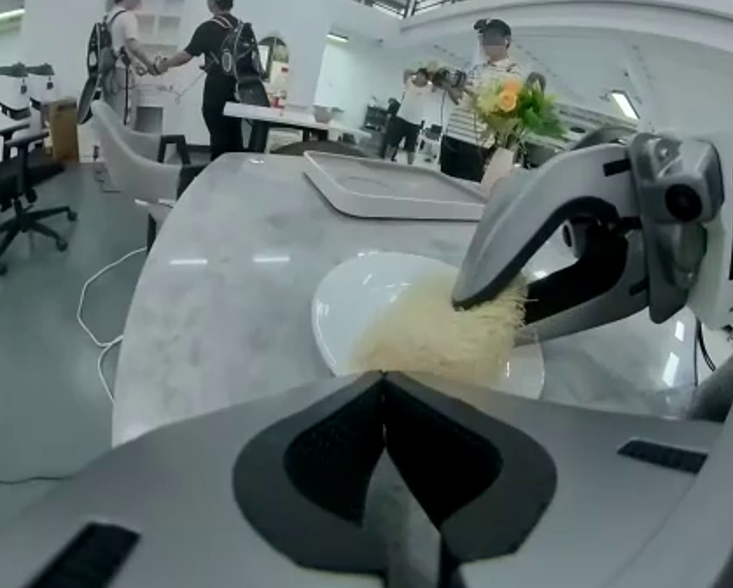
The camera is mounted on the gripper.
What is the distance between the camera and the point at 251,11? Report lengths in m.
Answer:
It's 1.733 m away.
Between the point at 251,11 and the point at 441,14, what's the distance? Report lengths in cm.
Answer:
Close to 272.0 cm.
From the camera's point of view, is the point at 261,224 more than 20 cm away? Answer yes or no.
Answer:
yes
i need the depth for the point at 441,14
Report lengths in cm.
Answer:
The depth is 245.9 cm.
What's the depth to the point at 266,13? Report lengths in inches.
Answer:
About 71.4 in.
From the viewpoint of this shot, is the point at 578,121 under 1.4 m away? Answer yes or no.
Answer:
no
